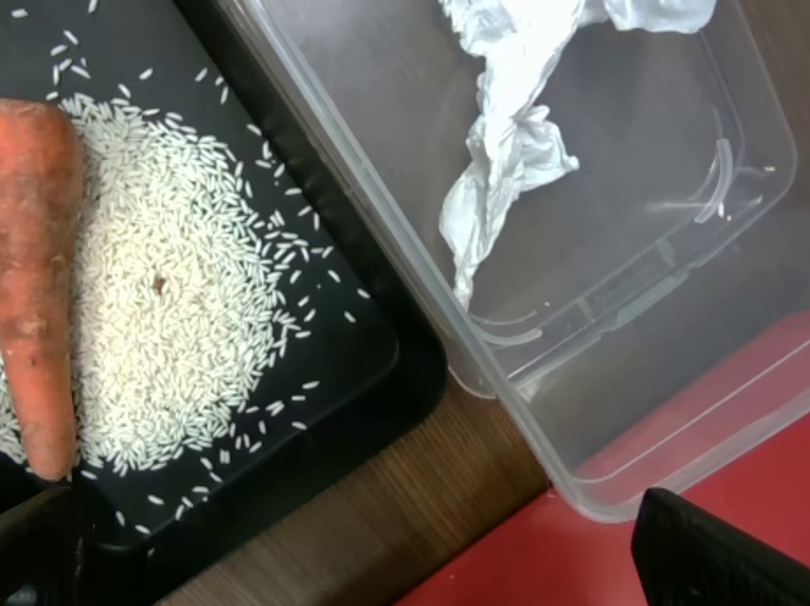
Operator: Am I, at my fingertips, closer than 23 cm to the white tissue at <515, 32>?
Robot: Yes
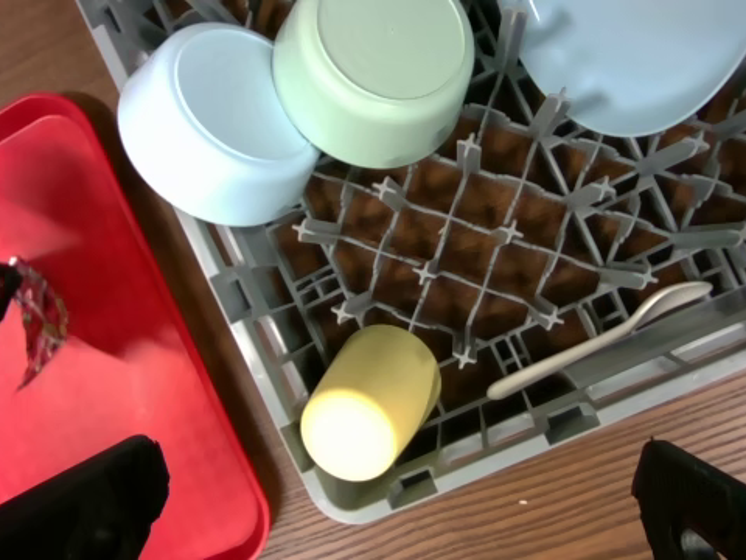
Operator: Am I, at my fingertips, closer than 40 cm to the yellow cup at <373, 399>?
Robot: Yes
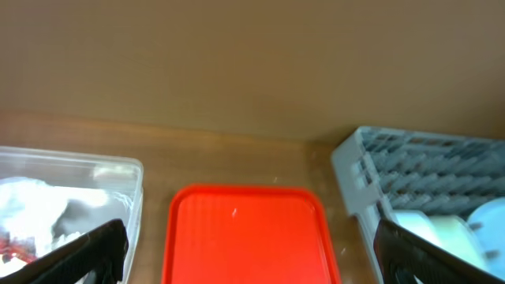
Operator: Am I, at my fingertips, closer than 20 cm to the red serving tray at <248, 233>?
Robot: No
